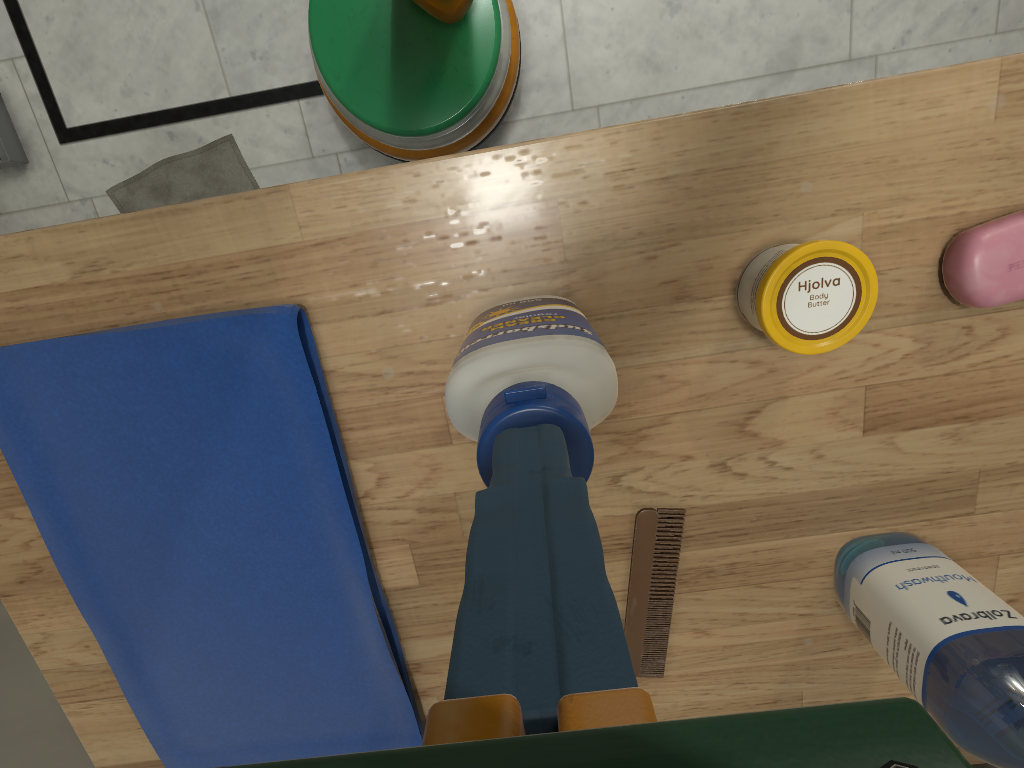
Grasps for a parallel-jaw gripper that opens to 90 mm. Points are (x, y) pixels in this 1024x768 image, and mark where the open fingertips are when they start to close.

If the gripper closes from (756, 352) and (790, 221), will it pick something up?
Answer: Yes

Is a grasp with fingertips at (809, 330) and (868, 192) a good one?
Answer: No

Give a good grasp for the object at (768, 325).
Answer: [[766, 354], [822, 223]]

